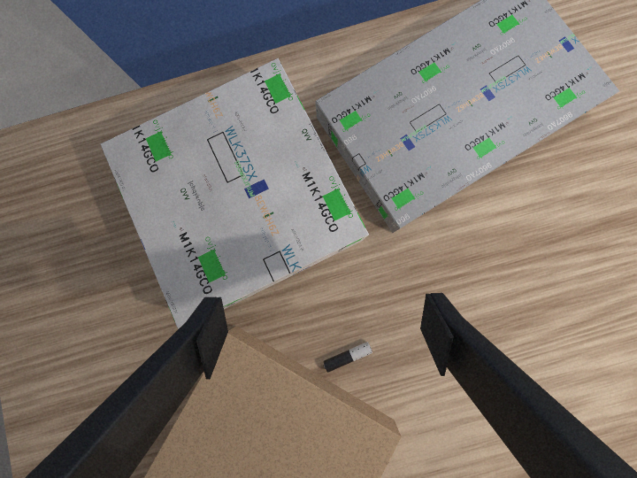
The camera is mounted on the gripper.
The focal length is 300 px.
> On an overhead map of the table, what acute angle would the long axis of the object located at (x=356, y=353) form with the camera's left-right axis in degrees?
roughly 23 degrees
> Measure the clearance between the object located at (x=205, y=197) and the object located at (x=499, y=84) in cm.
roughly 1.6 cm
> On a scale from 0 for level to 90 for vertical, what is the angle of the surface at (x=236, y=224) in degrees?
roughly 0 degrees
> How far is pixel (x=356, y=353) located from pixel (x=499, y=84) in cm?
roughly 26.8 cm
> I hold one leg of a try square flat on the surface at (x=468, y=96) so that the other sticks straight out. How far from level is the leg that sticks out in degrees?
roughly 90 degrees
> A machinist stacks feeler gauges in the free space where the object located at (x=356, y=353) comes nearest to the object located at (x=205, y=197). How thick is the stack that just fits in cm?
roughly 8.1 cm
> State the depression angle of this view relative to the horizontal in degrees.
roughly 84 degrees
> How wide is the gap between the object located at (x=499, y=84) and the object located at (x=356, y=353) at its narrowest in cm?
roughly 10.2 cm
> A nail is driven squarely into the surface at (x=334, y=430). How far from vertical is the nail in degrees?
roughly 0 degrees
